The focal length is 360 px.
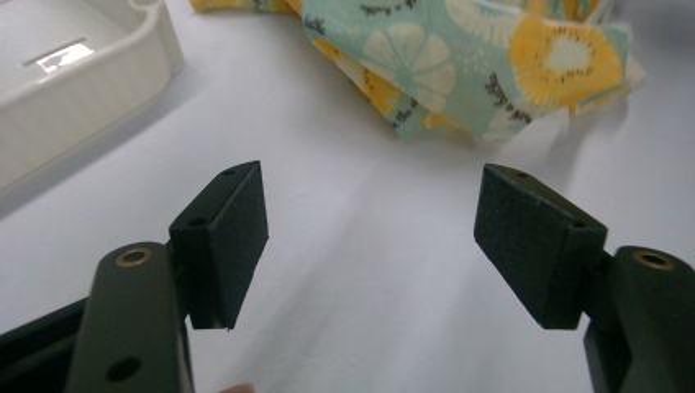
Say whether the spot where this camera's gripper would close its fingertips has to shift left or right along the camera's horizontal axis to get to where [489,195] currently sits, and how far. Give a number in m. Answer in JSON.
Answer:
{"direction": "right", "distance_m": 0.036}

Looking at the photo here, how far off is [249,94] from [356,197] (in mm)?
89

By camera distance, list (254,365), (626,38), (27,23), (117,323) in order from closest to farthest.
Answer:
1. (117,323)
2. (254,365)
3. (626,38)
4. (27,23)

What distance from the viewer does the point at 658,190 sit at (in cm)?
19.2

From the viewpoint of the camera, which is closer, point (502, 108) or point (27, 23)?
point (502, 108)

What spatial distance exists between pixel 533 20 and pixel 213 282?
16.0 cm

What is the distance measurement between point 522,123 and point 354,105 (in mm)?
89

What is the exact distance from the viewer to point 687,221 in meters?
0.18

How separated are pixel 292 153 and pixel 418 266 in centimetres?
8.4

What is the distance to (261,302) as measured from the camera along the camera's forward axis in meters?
0.14

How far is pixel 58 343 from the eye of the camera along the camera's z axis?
0.06 meters

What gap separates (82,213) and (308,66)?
143mm

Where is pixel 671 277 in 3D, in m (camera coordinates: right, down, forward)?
(0.059, 0.015, 0.065)

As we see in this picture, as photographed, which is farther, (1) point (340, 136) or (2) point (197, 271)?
(1) point (340, 136)

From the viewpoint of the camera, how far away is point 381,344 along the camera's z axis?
138 mm

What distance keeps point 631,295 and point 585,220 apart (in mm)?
18

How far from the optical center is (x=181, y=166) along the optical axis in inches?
6.84

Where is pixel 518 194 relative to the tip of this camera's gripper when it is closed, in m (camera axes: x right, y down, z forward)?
(0.038, 0.004, -0.019)

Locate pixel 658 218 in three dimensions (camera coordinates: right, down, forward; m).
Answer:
(0.161, 0.011, 0.182)

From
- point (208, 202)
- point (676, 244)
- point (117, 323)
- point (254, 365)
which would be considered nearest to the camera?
point (117, 323)

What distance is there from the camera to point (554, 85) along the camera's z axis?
14.9 cm

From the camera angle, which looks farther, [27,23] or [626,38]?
[27,23]

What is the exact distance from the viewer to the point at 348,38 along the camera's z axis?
0.506ft

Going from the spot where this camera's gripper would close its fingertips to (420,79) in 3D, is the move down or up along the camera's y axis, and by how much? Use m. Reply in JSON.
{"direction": "up", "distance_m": 0.046}

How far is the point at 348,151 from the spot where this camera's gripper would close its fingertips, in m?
0.08

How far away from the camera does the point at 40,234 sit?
0.493 ft

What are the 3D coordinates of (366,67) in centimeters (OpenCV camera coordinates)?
(0.8, -5.7, 15.7)
